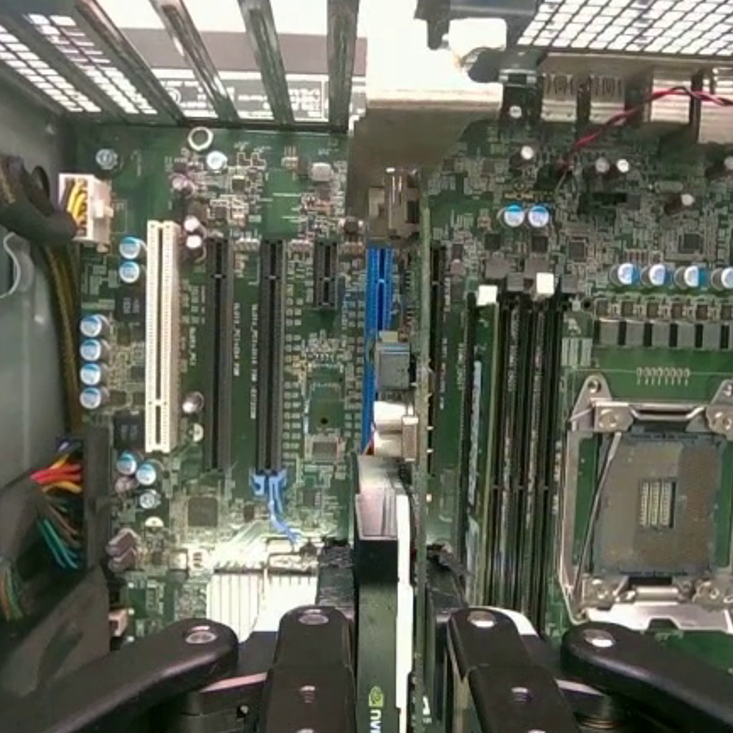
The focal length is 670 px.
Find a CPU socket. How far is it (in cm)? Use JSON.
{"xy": [657, 539], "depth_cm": 26.9}
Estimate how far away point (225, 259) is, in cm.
25.3
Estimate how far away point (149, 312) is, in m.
0.249
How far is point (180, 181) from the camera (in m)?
0.247
